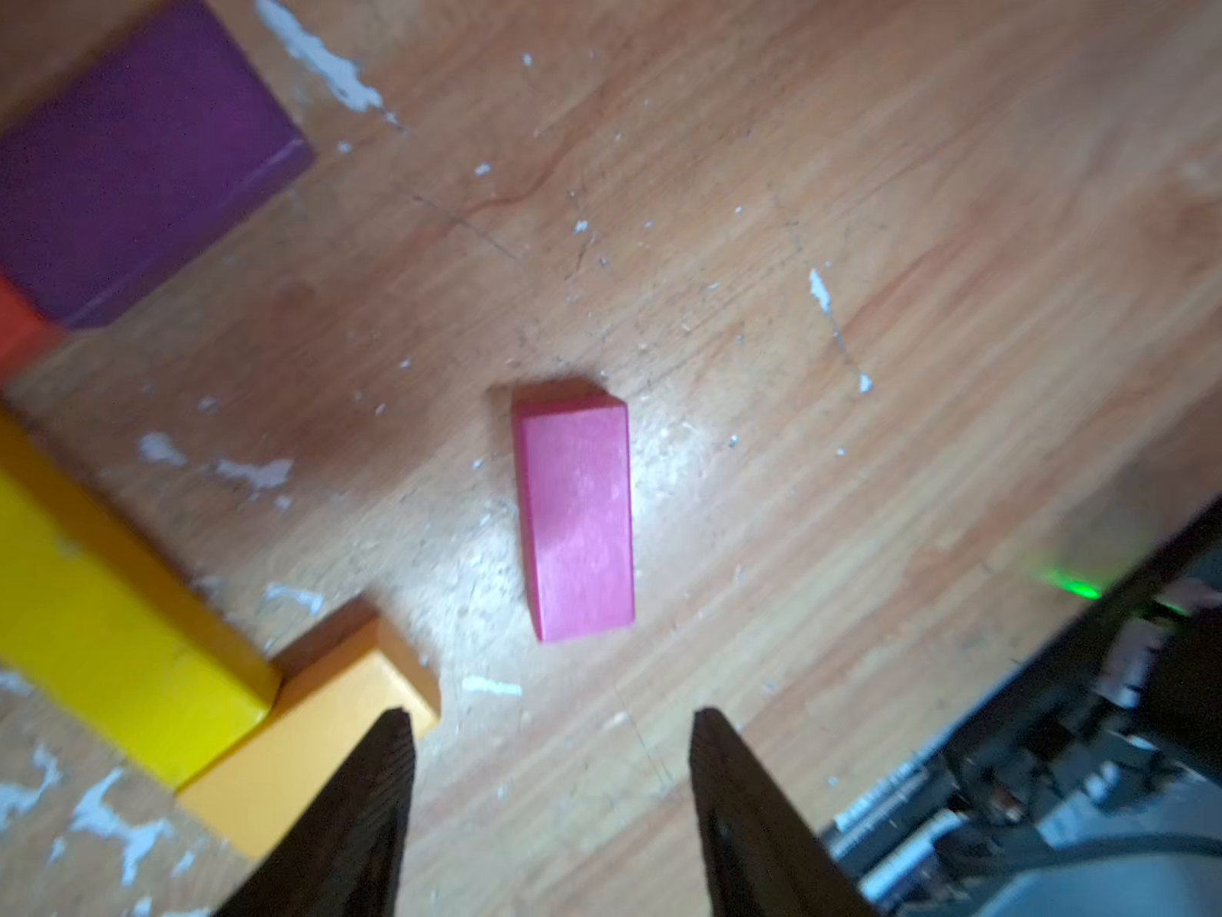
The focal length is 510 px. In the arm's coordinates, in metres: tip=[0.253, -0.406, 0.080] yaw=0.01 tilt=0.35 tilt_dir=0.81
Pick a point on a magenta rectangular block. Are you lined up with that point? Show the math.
Magenta rectangular block: at (573, 444)
Where the gripper would land: (498, 586)
Error right in the image ≈ 0.016 m
Error up in the image ≈ 0.043 m
Image right, in the arm's axes = (cos(yaw), sin(yaw)) = (cos(0.01), sin(0.01)) = (1.000, 0.010)
Image up, in the arm's axes = (-sin(yaw), cos(yaw)) = (-0.010, 1.000)
Move = error right · image right + error up · image up = 0.016 · (1.000, 0.010) + 0.043 · (-0.010, 1.000) = (0.016, 0.043) m
Target = tip + move = (0.253, -0.406) + (0.016, 0.043) = (0.269, -0.363) m
Distance to move = √(0.016² + 0.043²) = 0.046 m
Lined up (within 0.02 m)? 0.046 ≥ 0.02, so no
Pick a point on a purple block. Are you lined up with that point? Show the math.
Purple block: at (166, 144)
Where the gripper would land: (498, 586)
Error right in the image ≈ -0.064 m
Error up in the image ≈ 0.103 m
Image right, in the arm's axes = (cos(yaw), sin(yaw)) = (cos(0.01), sin(0.01)) = (1.000, 0.010)
Image up, in the arm's axes = (-sin(yaw), cos(yaw)) = (-0.010, 1.000)
Move = error right · image right + error up · image up = -0.064 · (1.000, 0.010) + 0.103 · (-0.010, 1.000) = (-0.065, 0.102) m
Target = tip + move = (0.253, -0.406) + (-0.065, 0.102) = (0.188, -0.304) m
Distance to move = √((-0.065)² + 0.102²) = 0.121 m
Lined up (within 0.02 m)? 0.121 ≥ 0.02, so no
